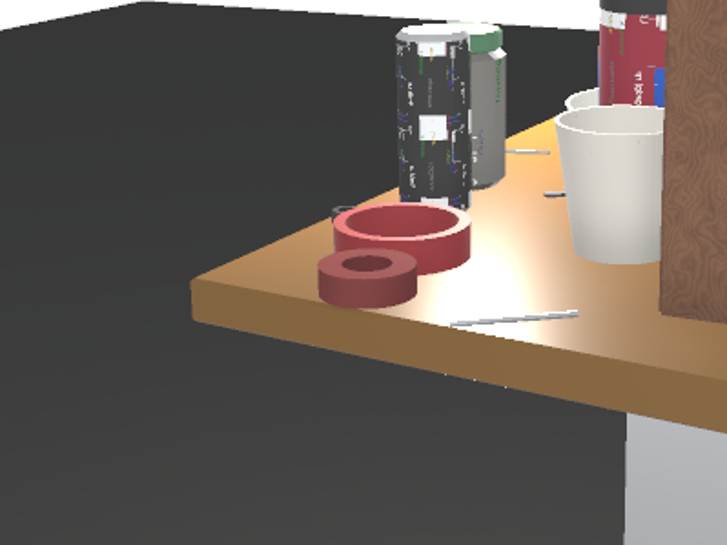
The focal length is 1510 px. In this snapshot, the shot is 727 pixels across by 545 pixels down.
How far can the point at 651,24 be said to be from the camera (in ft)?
3.280

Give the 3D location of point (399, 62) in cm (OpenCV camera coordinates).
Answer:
(2.6, -14.9, 106.5)

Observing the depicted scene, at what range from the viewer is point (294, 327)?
939 millimetres

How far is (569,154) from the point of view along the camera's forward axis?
0.966 meters

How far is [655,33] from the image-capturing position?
1001mm

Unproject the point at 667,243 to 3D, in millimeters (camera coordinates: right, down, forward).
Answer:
(175, -17, 871)

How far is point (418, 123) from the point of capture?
106.6cm

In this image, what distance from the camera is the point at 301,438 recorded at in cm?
233.9

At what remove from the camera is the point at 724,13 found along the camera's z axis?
816mm

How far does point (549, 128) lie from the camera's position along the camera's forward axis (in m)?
1.353

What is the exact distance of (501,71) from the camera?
1141 millimetres
